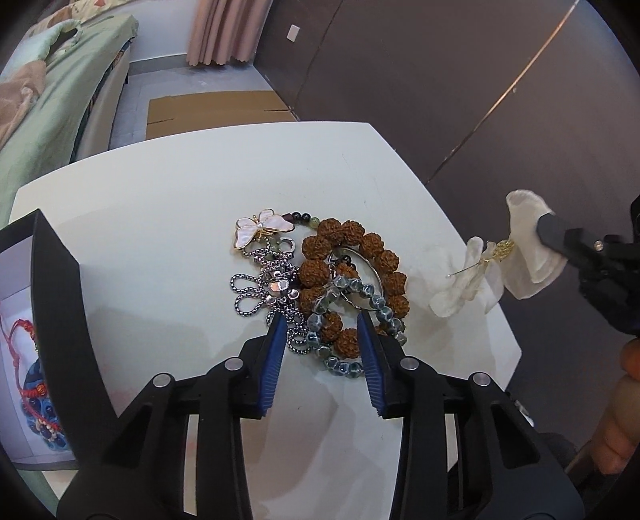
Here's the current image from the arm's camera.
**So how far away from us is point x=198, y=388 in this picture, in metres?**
0.067 m or so.

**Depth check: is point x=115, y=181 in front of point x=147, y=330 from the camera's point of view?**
nope

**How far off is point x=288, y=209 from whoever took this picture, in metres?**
That's 0.186 m.

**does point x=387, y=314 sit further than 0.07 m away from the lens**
yep

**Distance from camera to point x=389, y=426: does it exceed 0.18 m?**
nope

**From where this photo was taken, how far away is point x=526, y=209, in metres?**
About 0.100 m from the camera.

